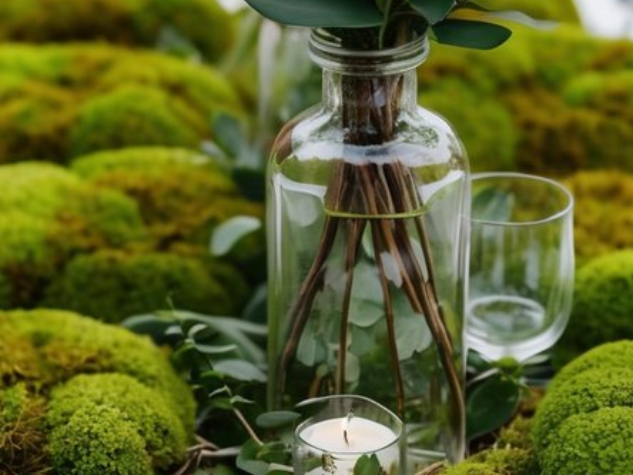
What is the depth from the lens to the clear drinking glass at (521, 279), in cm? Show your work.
Edge pixels: (527, 174), (518, 363)
Real size across the line of sight ≈ 10.8 cm
Apparent size = √((527 − 518)² + (363 − 174)²) = 189 px
Focal length ≈ 1880 px
Distance from the camera = focal length × real size ÷ apparent size = 1880 × 10.8 ÷ 189 = 107.4 cm
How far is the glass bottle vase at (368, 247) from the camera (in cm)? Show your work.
Edge pixels: (411, 41), (411, 464)
Real size across the line of sight ≈ 21.6 cm
Apparent size = 464 − 41 = 423 px
Distance from the camera = focal length × real size ÷ apparent size = 1880 × 21.6 ÷ 423 = 96.0 cm
